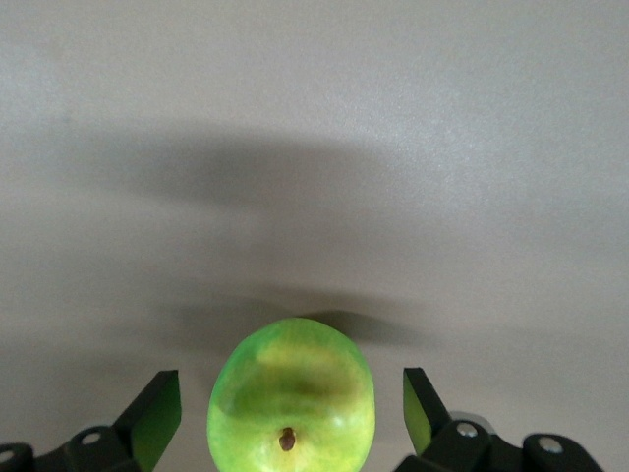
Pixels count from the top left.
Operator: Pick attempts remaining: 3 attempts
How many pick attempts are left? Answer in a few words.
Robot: 3 attempts
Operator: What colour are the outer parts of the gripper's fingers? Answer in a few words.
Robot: Black
Operator: Estimate depth: the spot at pixel (144, 95).
Robot: Estimated at 19.4 cm.
Operator: What margin of depth does the spot at pixel (213, 137) have over the spot at pixel (319, 439)?
Robot: My estimate is 3.7 cm.
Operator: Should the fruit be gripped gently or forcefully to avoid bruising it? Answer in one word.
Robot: Gently
Operator: For the apple near (291, 413) and the spot at pixel (469, 291), which is farther from the camera?
Robot: The spot at pixel (469, 291), by depth.
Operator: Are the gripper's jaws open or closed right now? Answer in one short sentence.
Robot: The gripper's jaws are open.
